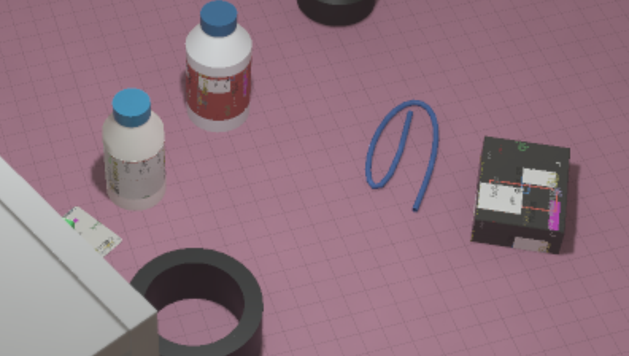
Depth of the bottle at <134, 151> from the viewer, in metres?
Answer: 1.21 m
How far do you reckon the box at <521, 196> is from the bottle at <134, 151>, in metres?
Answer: 0.31 m
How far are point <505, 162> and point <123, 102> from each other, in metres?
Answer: 0.32 m
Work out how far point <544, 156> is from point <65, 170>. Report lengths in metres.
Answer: 0.40 m
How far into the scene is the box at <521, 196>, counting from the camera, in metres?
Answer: 1.26 m
